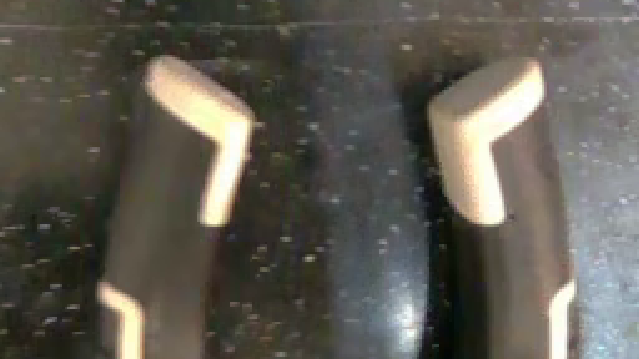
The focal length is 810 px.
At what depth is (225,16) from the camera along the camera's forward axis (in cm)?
9.8

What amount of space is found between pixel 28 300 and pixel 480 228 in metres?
0.057

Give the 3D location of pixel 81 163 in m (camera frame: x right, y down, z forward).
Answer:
(-0.030, -0.002, 0.099)

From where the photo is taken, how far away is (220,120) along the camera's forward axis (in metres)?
0.085

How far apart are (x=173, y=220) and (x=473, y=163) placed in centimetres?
3.4

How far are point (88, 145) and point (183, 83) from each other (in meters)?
0.020

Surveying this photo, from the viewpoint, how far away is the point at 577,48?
106mm

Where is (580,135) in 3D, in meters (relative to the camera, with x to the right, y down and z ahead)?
(0.034, -0.006, 0.108)

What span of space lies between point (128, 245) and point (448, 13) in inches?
1.90

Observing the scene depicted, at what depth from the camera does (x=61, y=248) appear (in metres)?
0.101

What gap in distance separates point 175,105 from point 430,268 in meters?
0.043

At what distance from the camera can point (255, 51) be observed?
10.0cm

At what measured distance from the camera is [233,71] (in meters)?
0.100

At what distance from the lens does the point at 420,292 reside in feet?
0.358

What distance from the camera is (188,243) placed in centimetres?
8.9

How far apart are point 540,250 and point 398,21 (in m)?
0.033

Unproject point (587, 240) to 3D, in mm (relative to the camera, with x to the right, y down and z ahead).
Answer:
(36, 8, 111)

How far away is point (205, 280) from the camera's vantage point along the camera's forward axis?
91mm
